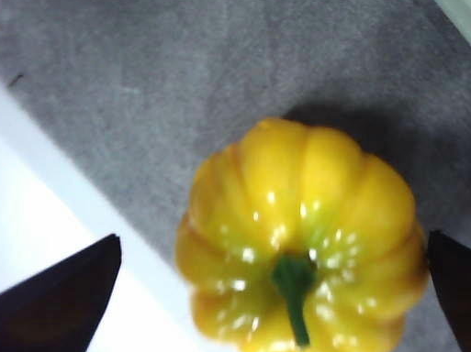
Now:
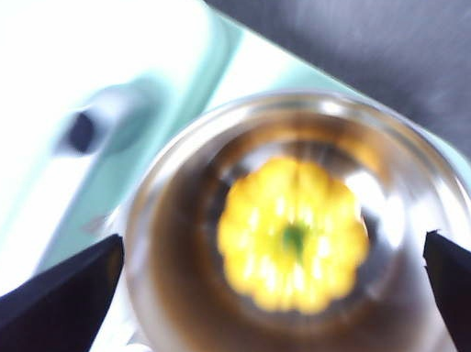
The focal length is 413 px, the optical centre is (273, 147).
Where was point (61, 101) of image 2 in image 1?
out of view
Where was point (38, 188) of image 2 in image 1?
out of view
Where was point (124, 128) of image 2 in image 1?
out of view
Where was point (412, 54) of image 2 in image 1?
out of view
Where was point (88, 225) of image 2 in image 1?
out of view
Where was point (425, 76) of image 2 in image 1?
out of view
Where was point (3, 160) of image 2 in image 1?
out of view
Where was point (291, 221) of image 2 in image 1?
out of view
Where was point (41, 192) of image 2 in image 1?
out of view
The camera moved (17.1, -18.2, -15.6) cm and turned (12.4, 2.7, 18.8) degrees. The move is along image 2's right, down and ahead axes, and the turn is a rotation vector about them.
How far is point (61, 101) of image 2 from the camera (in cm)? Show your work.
In image 1: out of view, so can't triangulate
Estimated depth ≈ 21.2 cm
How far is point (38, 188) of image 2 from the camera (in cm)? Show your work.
In image 1: out of view, so can't triangulate
Estimated depth ≈ 18.6 cm
